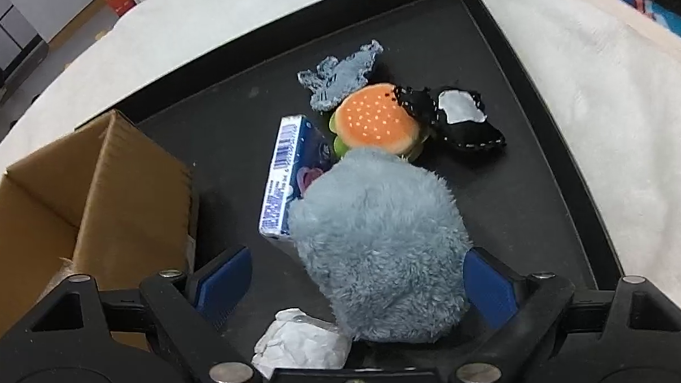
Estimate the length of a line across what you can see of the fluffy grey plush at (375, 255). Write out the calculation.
Actual span ≈ 6.2 cm
Edge pixels: (319, 289), (455, 207)
Span in pixels = √((455 - 319)² + (289 - 207)²) = 159 px
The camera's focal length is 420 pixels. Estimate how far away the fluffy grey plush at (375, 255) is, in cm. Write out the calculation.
Depth = focal length · actual span / span in pixels = 420 · 6.2 / 159 = 16.4 cm
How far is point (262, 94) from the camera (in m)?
0.33
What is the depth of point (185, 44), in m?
0.46
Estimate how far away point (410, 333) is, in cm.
15.3
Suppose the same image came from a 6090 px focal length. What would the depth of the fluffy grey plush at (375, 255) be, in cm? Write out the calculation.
Depth = focal length · actual span / span in pixels = 6090 · 6.2 / 159 = 237.5 cm
